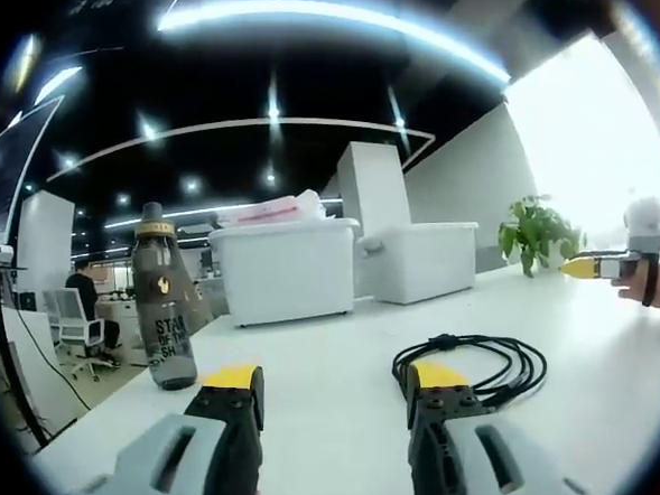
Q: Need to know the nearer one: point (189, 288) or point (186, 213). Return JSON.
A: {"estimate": "point (189, 288)"}
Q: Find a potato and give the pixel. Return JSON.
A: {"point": null}
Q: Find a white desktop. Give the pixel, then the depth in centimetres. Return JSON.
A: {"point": [341, 338], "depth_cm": 42.8}
